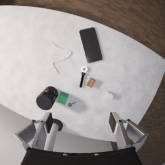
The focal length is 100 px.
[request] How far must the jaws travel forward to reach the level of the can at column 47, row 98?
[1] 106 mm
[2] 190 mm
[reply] 2
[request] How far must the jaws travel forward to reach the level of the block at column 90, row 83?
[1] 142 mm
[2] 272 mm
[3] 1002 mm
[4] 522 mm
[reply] 2
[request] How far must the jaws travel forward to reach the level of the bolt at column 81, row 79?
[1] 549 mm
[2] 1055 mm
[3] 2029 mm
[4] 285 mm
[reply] 4
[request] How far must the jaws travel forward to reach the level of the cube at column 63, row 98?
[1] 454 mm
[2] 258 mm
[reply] 2
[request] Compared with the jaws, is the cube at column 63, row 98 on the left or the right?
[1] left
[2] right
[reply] 1
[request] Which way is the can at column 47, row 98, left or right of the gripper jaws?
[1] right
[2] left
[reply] 2
